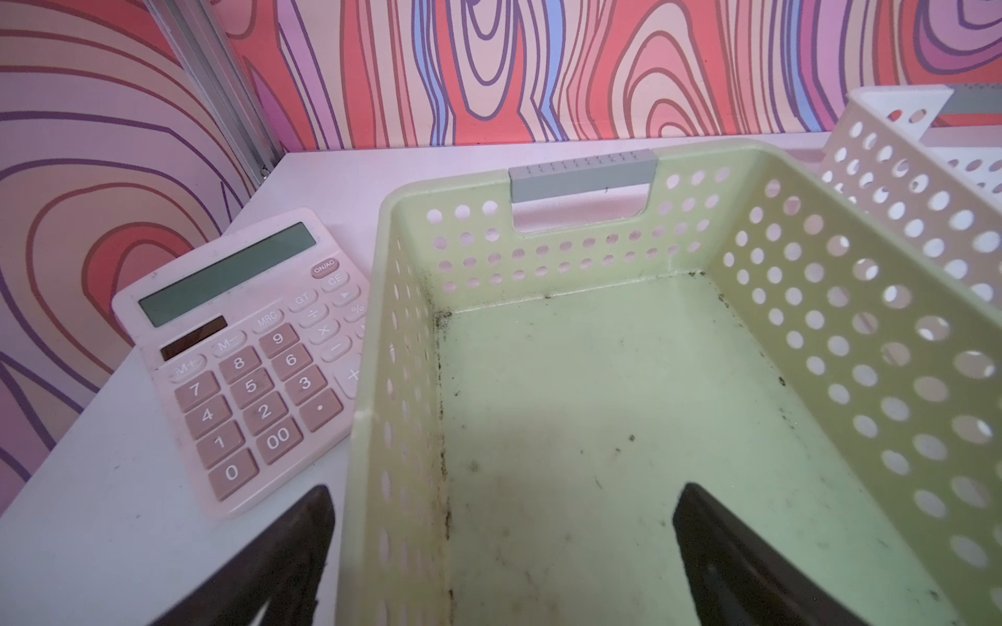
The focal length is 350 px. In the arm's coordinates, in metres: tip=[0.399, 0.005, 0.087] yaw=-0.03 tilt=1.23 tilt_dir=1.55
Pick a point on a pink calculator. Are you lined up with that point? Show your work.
Pink calculator: pixel (245, 320)
Where the gripper would land, going straight down: (506, 565)
Offset right in the picture ≈ -0.152 m
Offset up in the picture ≈ 0.110 m
Picture right, in the arm's axes = (cos(yaw), sin(yaw)) = (cos(-0.03), sin(-0.03)) = (1.000, -0.030)
Picture up, in the arm's axes = (-sin(yaw), cos(yaw)) = (0.030, 1.000)
Move = offset right × picture right + offset up × picture up = -0.152 × (1.000, -0.030) + 0.110 × (0.030, 1.000) = (-0.149, 0.115) m
Target = tip + move = (0.399, 0.005) + (-0.149, 0.115) = (0.250, 0.120) m
Distance to move = √((-0.149)² + 0.115²) = 0.188 m
Lined up (within 0.02 m)? 0.188 ≥ 0.02, so no
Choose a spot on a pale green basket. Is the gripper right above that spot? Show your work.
Pale green basket: pixel (728, 342)
Where the gripper would land, going straight down: (506, 565)
Offset right in the picture ≈ 0.133 m
Offset up in the picture ≈ 0.099 m
Picture right, in the arm's axes = (cos(yaw), sin(yaw)) = (cos(-0.03), sin(-0.03)) = (1.000, -0.030)
Picture up, in the arm's axes = (-sin(yaw), cos(yaw)) = (0.030, 1.000)
Move = offset right × picture right + offset up × picture up = 0.133 × (1.000, -0.030) + 0.099 × (0.030, 1.000) = (0.136, 0.095) m
Target = tip + move = (0.399, 0.005) + (0.136, 0.095) = (0.535, 0.100) m
Distance to move = √(0.136² + 0.095²) = 0.166 m
Lined up (within 0.02 m)? 0.166 ≥ 0.02, so no
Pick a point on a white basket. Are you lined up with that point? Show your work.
White basket: pixel (920, 175)
Where the gripper would land, going straight down: (506, 565)
Offset right in the picture ≈ 0.221 m
Offset up in the picture ≈ 0.143 m
Picture right, in the arm's axes = (cos(yaw), sin(yaw)) = (cos(-0.03), sin(-0.03)) = (1.000, -0.030)
Picture up, in the arm's axes = (-sin(yaw), cos(yaw)) = (0.030, 1.000)
Move = offset right × picture right + offset up × picture up = 0.221 × (1.000, -0.030) + 0.143 × (0.030, 1.000) = (0.225, 0.136) m
Target = tip + move = (0.399, 0.005) + (0.225, 0.136) = (0.624, 0.141) m
Distance to move = √(0.225² + 0.136²) = 0.263 m
Lined up (within 0.02 m)? 0.263 ≥ 0.02, so no
